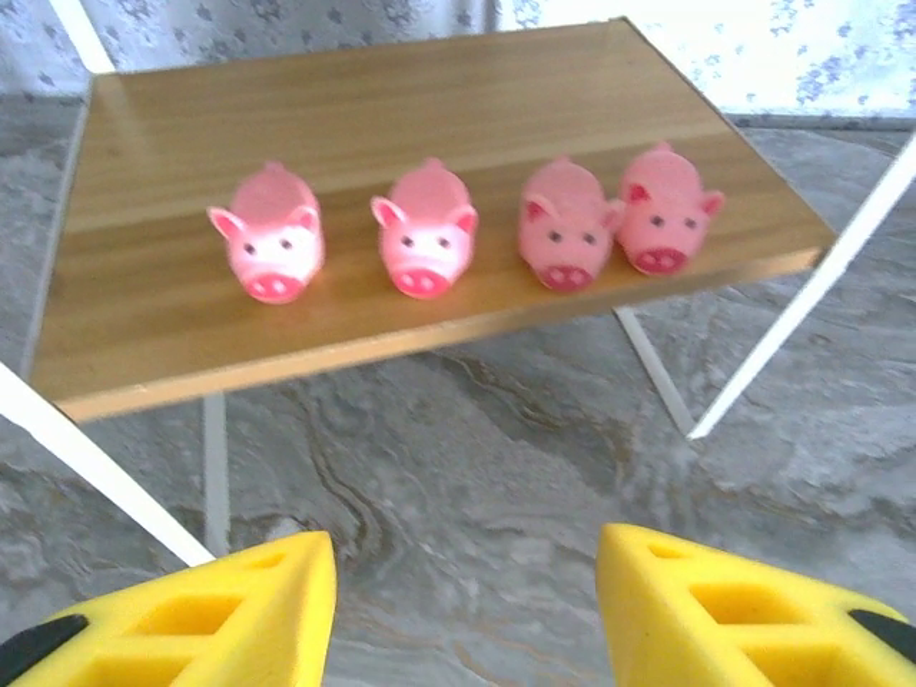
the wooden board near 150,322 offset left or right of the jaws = 10.3 centimeters to the left
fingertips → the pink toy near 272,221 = 12.8 centimeters
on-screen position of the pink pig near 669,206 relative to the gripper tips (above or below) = above
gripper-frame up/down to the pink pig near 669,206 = 3.4 centimeters up
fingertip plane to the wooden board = 10.1 centimeters
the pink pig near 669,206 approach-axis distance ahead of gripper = 12.0 centimeters
